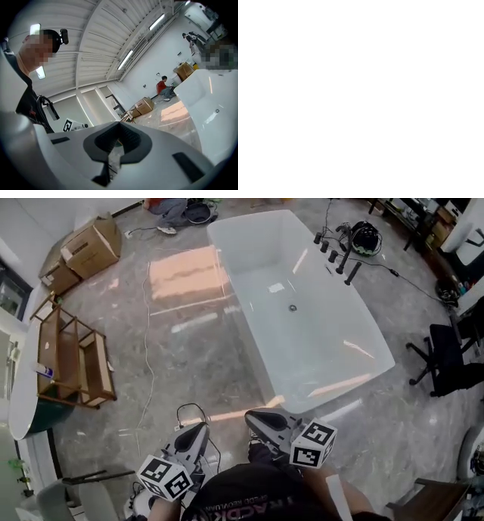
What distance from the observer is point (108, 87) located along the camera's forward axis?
128.34 inches

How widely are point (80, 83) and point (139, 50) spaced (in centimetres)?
323.5

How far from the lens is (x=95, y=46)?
1.37 m

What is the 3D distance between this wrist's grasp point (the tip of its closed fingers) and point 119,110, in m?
3.20

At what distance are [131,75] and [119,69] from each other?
4.378 ft

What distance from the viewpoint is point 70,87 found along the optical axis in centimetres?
175.5

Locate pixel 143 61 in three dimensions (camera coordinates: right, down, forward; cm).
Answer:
(147.7, -192.7, 299.4)

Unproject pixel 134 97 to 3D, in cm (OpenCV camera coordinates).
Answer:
(102.7, 31.0, 392.5)

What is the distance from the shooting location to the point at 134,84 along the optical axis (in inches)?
148.32

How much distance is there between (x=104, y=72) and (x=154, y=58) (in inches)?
112.44

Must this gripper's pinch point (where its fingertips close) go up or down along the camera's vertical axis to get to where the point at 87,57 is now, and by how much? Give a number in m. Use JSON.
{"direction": "up", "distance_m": 1.204}

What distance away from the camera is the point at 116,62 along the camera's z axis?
236.2 cm

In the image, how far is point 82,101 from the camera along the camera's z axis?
2.01m

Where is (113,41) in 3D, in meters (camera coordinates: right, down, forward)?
(-0.213, -1.759, 1.525)

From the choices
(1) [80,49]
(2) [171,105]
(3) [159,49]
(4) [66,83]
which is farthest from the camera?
(3) [159,49]

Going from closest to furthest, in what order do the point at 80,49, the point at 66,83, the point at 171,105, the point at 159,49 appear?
the point at 80,49
the point at 171,105
the point at 66,83
the point at 159,49

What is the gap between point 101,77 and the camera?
9.689 feet

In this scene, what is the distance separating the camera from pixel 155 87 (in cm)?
304.1

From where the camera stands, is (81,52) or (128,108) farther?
(128,108)

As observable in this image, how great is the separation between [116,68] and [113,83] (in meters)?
1.00

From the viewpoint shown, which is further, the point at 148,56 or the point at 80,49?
the point at 148,56

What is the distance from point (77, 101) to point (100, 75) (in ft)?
5.37

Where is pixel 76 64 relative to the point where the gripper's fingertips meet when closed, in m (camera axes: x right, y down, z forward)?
(-1.193, -0.871, 1.164)

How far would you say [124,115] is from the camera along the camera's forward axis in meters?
2.54

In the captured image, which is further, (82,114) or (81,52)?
(82,114)

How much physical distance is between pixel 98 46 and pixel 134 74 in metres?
2.73

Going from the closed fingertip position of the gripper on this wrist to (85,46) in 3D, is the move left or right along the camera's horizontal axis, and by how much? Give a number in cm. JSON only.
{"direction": "left", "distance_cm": 95.5}
